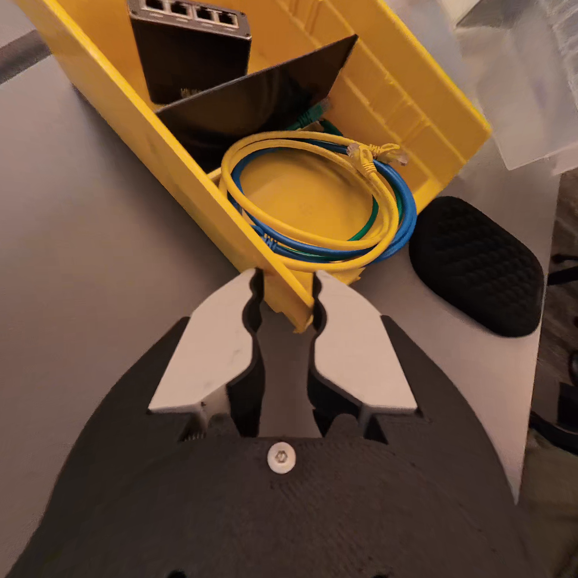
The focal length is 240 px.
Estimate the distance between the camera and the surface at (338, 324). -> Around 0.089 m.
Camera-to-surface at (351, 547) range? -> Roughly 0.039 m from the viewpoint.
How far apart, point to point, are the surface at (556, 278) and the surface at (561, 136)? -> Straight line: 0.649 m.
